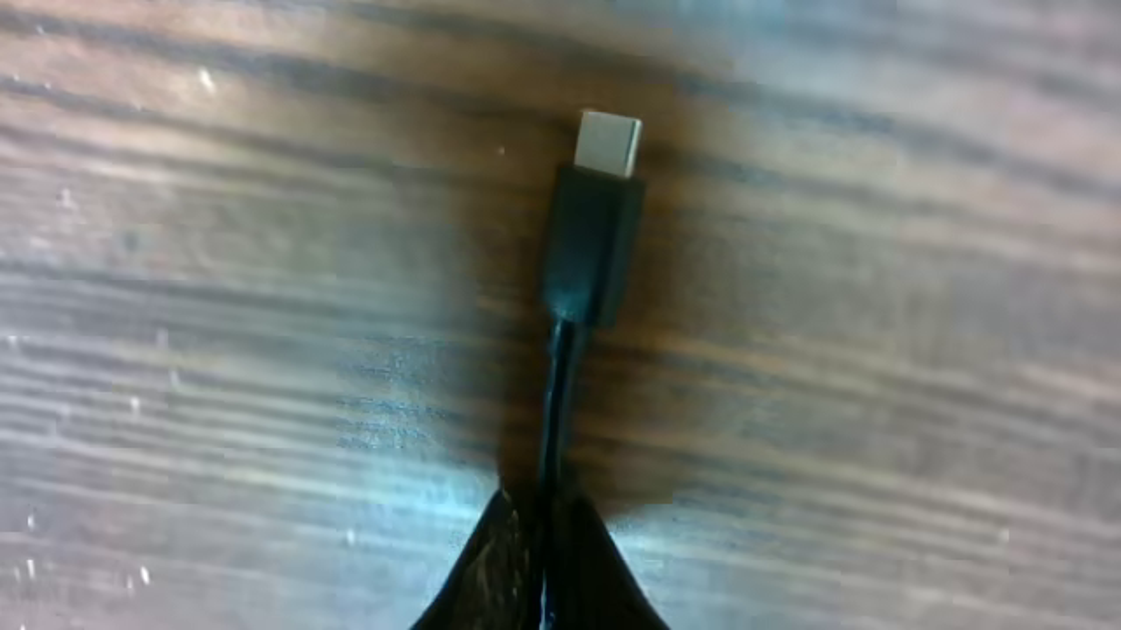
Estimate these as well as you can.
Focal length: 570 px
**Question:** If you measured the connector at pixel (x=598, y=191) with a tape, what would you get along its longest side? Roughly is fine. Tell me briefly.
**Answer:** close to 3 cm

